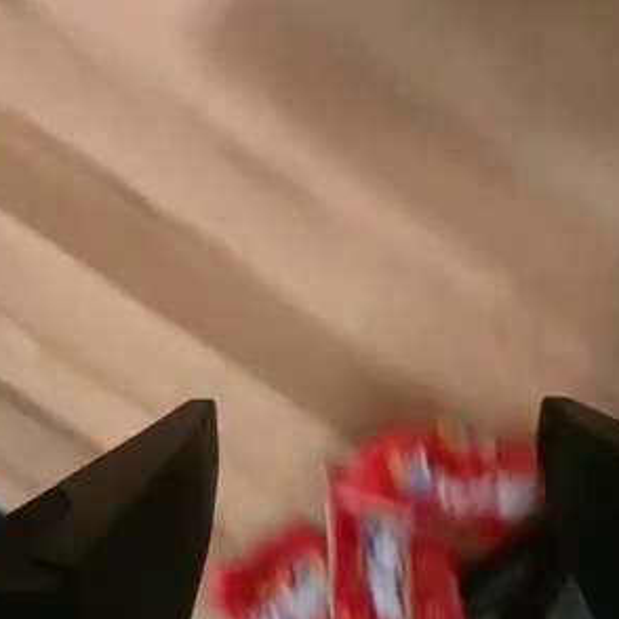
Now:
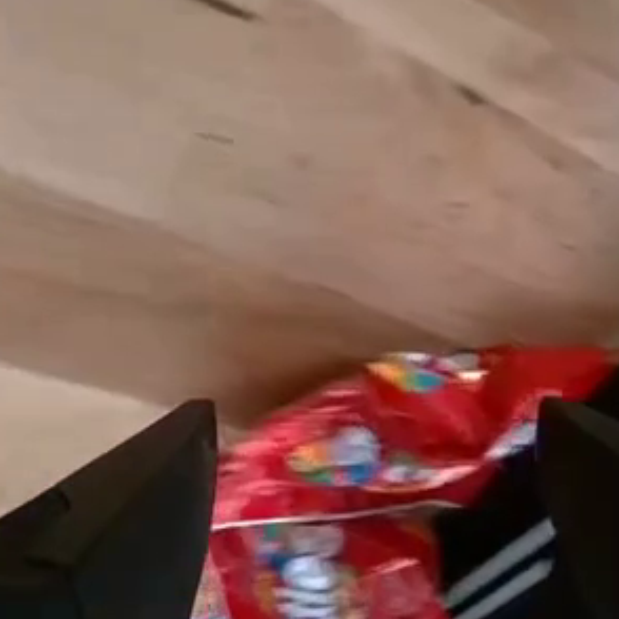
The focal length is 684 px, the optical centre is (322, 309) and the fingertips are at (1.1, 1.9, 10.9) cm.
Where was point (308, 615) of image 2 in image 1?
[383, 586]
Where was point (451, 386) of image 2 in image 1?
[480, 450]
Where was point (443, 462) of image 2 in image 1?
[471, 497]
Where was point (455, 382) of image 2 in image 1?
[483, 448]
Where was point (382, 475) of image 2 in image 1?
[436, 495]
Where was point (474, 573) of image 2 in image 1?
[479, 594]
